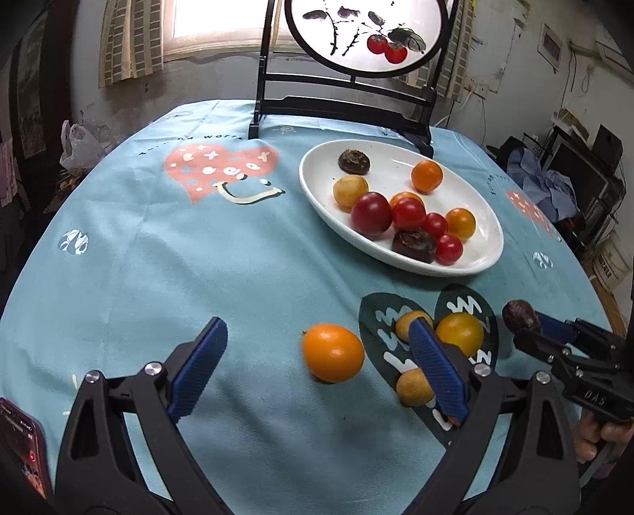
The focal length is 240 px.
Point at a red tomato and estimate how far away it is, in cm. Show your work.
Pixel: (371, 213)
Endpoints: (369, 192), (373, 237)
Apparent size = sqrt((373 - 369)^2 + (237 - 192)^2) = 45 px
True size ≈ 3.9 cm
Distance from the camera = focal length * true size / apparent size = 240 * 3.9 / 45 = 20.8 cm
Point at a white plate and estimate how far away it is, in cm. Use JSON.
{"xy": [392, 163], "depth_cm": 34.8}
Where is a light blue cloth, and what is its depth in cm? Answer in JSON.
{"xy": [311, 453], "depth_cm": 10.5}
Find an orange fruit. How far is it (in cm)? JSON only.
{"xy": [333, 351], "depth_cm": 12.8}
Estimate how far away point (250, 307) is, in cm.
16.6
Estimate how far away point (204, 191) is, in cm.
24.4
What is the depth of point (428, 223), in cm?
22.4
